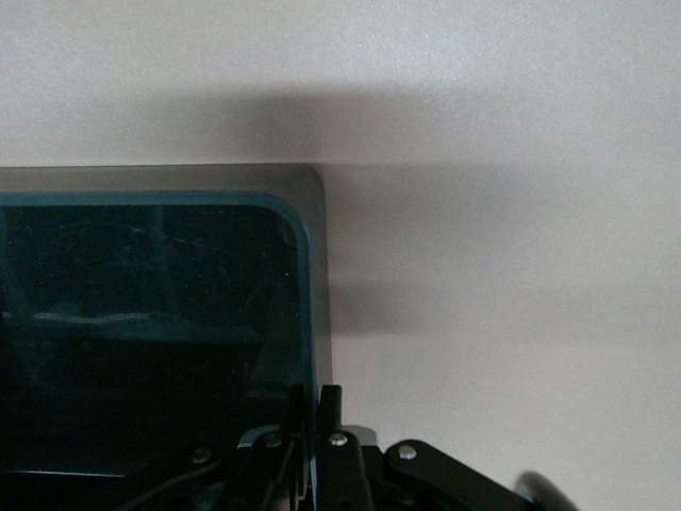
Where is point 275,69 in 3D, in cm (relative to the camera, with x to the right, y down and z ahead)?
(-3.1, -8.5, 18.5)

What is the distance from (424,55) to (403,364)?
0.162 metres

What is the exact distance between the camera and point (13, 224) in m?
0.211

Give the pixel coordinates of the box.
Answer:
(316,276)

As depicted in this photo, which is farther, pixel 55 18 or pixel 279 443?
pixel 55 18

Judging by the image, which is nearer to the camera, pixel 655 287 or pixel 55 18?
pixel 55 18

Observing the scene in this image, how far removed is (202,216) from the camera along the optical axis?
20.5 centimetres

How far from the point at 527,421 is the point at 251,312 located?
17.7 centimetres

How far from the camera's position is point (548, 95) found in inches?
7.08

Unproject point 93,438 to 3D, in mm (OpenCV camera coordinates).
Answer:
(-156, 113, 254)

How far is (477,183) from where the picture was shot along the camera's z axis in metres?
0.197

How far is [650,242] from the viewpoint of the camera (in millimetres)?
200

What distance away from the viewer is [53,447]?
256 mm

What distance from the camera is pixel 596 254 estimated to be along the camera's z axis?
20.5cm

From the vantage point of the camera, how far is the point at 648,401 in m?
0.234

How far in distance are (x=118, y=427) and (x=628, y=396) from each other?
303 mm

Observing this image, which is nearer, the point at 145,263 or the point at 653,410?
the point at 145,263

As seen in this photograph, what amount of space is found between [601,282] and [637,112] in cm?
8.3
